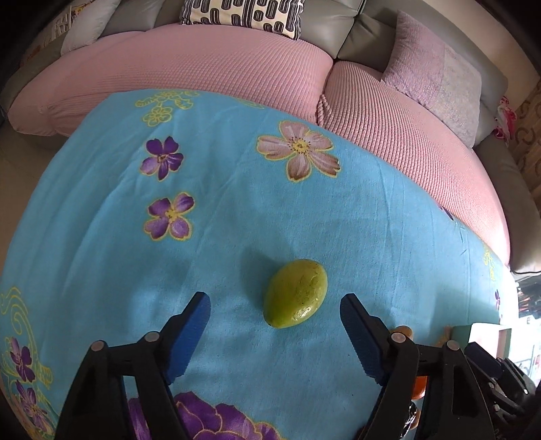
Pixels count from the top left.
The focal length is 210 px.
### Does moving the green fruit at pixel column 297, row 289 to where the pink cover at pixel column 361, row 109 is mean moving it farther from the camera or closer to the camera?
Farther.

### To place the green fruit at pixel column 297, row 289 at the pink cover at pixel column 361, row 109, would a person move it down or up in the picture?
Up.

### To be centred horizontally in the shot, must the pink cover at pixel column 361, row 109 move to the right or to the left?
Left.

### Is the green fruit at pixel column 297, row 289 wider than 2cm in width?
Yes.

